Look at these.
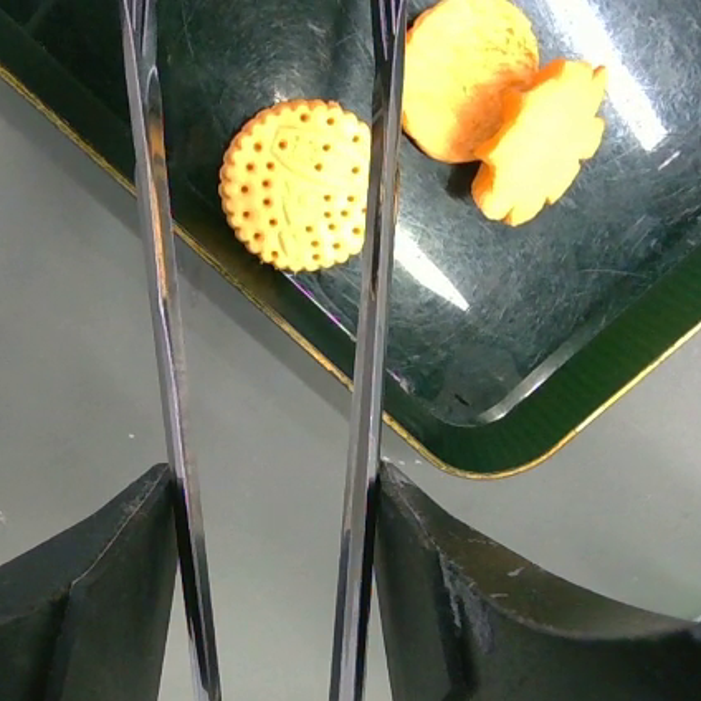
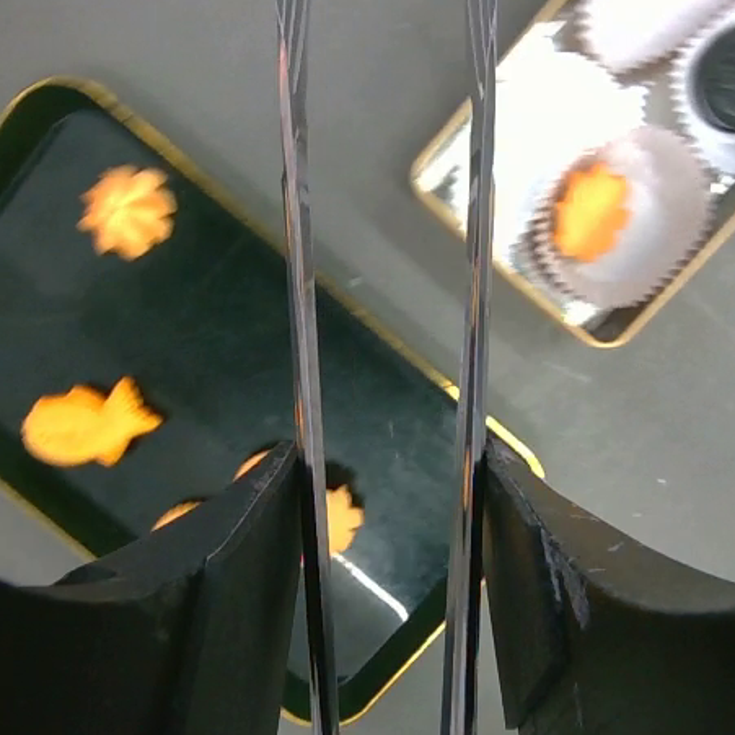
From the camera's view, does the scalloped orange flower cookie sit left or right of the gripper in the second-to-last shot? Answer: right
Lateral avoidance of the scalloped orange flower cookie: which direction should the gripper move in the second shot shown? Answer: right
